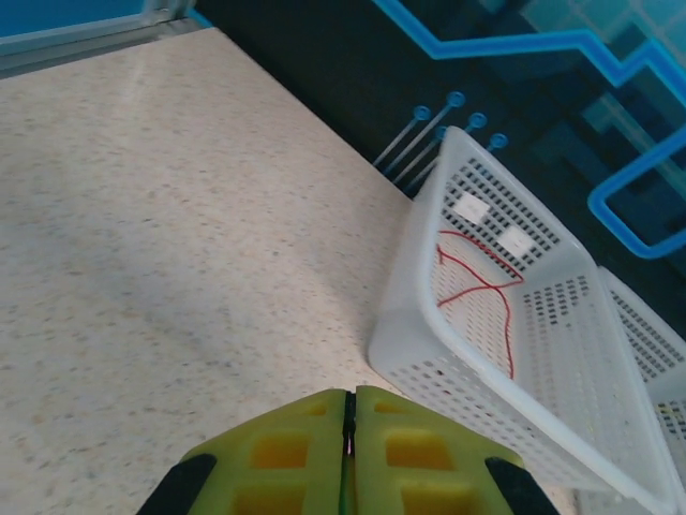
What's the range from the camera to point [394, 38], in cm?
47.7 centimeters
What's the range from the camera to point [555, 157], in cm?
50.2 centimeters
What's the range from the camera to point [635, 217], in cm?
51.6 centimeters
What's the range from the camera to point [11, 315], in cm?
20.8 centimeters
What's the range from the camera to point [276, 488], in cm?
5.9 centimeters
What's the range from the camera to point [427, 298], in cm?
24.9 centimeters
